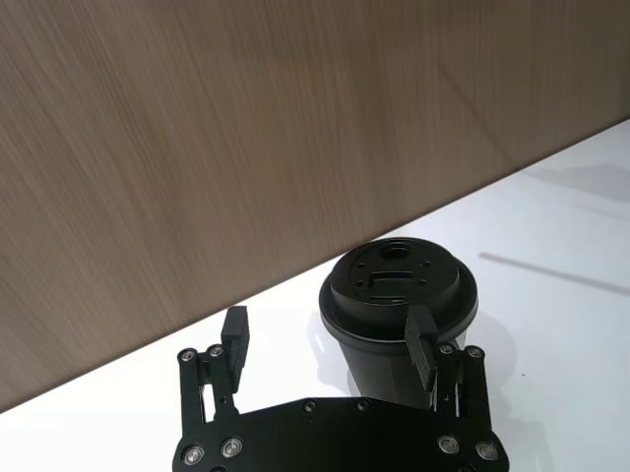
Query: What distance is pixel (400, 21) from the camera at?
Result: 36.4 cm
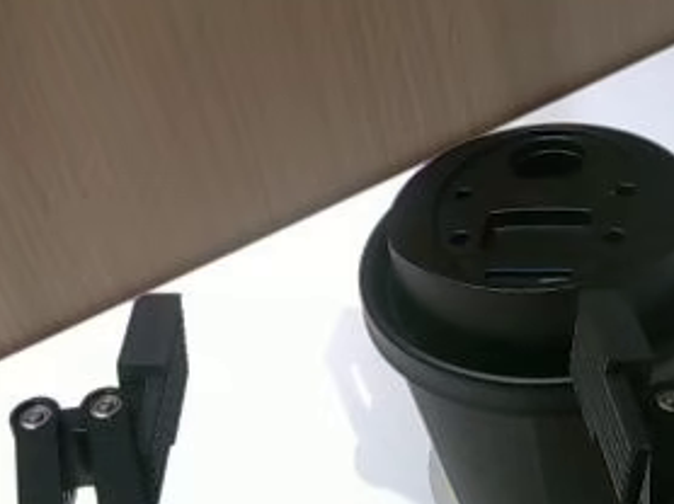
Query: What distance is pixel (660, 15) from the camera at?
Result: 46.5 cm
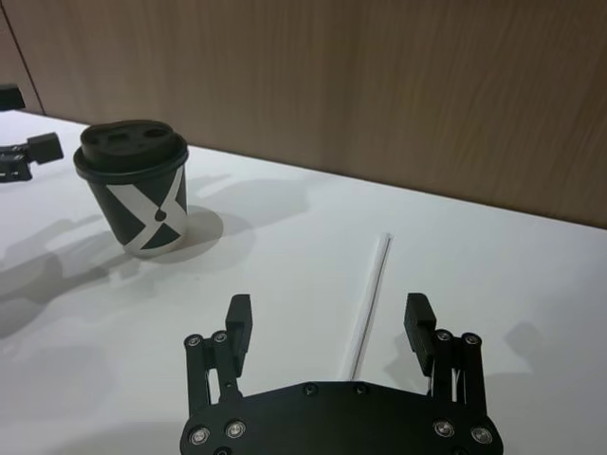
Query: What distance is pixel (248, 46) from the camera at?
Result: 42.1 cm
